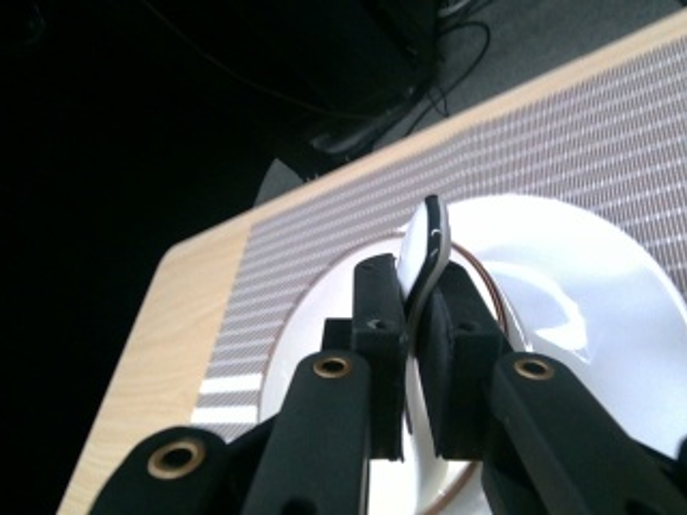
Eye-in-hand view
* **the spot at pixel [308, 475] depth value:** 4.9 cm
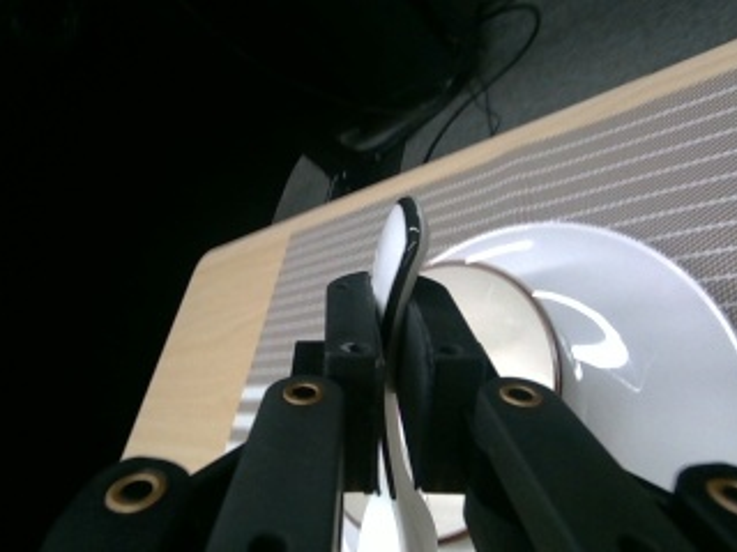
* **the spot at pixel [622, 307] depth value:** 23.1 cm
